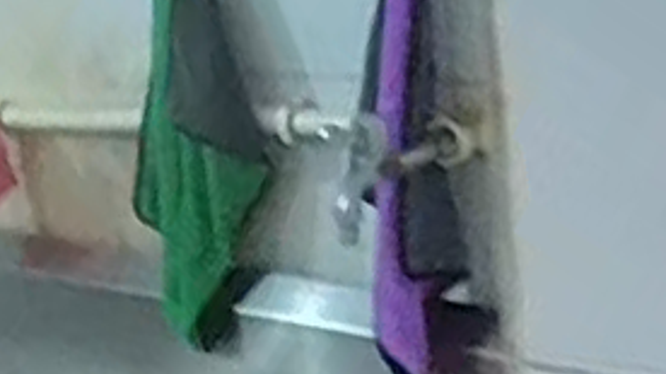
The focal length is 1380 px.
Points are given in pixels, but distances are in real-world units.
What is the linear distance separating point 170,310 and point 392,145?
342 mm

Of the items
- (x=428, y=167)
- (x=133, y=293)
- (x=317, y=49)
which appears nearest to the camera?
(x=428, y=167)

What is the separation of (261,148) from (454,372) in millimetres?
269

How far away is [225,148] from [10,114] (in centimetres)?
31.8

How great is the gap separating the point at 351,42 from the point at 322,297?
0.235 metres

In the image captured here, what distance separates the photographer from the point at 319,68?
1216mm

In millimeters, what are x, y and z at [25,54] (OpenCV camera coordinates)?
(-317, -137, 1432)

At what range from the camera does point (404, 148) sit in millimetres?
1073

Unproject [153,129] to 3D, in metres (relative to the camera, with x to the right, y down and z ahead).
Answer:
(-0.166, -0.054, 1.285)

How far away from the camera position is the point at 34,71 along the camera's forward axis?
1429mm

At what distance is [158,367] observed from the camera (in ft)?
4.439

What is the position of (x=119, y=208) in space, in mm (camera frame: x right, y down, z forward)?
(-220, 22, 1439)

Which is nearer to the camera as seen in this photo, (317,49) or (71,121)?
(317,49)

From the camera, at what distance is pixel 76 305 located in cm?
142.3

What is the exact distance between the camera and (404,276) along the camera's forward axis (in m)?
1.139

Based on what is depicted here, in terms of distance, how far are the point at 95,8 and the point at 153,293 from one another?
284 millimetres

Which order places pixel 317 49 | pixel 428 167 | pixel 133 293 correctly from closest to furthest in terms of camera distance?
pixel 428 167 → pixel 317 49 → pixel 133 293

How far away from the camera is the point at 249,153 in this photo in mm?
1252

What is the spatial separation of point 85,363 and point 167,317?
0.152m

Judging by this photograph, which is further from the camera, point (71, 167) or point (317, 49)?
point (71, 167)

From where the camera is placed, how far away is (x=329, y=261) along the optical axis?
4.077ft

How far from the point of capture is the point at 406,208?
1103 millimetres
